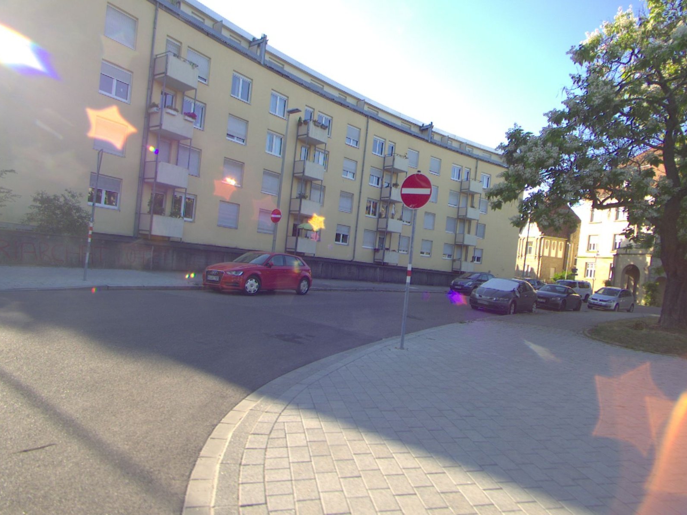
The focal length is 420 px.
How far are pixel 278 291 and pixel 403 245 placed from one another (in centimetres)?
2631

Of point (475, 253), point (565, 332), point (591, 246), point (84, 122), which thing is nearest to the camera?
point (565, 332)

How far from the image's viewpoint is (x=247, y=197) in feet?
97.9

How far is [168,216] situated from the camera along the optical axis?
25565 mm

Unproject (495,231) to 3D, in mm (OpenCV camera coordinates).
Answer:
(17626, -2954, 48312)

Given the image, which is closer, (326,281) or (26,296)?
(26,296)

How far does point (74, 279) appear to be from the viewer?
476 inches

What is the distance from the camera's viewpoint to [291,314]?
10.2m

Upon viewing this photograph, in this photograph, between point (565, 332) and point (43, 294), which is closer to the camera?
point (43, 294)

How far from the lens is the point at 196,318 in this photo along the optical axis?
845 cm

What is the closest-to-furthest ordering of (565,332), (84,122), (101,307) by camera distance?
(101,307), (565,332), (84,122)

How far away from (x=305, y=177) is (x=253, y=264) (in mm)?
18094

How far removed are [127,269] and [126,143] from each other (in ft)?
34.7

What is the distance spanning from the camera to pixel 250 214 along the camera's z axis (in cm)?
3022

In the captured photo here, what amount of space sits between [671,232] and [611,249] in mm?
50319

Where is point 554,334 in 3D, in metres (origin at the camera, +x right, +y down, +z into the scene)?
(5.56, 1.95, 10.80)

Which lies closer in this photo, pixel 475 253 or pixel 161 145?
pixel 161 145

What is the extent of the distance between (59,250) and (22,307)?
688 centimetres

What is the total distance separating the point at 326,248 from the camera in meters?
35.5

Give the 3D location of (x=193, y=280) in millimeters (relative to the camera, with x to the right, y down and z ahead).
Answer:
(-5345, 805, 15480)

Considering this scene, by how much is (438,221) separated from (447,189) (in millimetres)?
3470

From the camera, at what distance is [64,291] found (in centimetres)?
1069

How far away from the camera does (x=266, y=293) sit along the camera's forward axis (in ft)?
50.1
